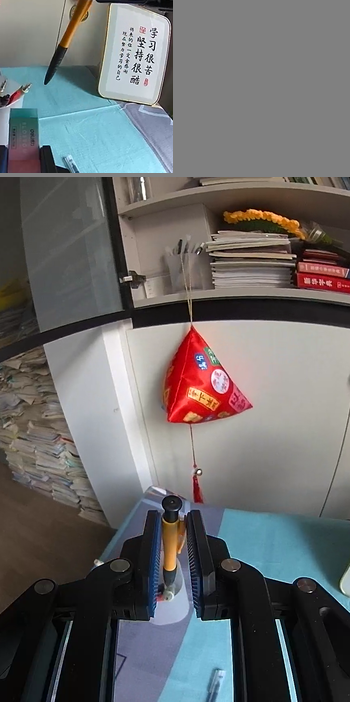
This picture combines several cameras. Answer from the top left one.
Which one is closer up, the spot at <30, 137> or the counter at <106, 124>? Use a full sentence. Of the spot at <30, 137> and the counter at <106, 124>, the shallower in depth is the spot at <30, 137>.
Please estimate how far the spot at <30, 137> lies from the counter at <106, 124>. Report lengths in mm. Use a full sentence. A straight line from the spot at <30, 137> to the counter at <106, 124> would be 313 millimeters long.
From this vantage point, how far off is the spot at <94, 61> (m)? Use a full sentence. Measured from the camera, the spot at <94, 61> is 0.879 meters away.
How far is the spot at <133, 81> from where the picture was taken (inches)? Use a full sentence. The camera sees the spot at <133, 81> at a depth of 19.8 inches.
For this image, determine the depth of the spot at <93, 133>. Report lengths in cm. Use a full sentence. The range from the camera to the spot at <93, 133> is 38.3 centimeters.
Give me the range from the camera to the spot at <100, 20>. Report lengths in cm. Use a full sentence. From the viewpoint of this photo, the spot at <100, 20> is 76.4 centimeters away.
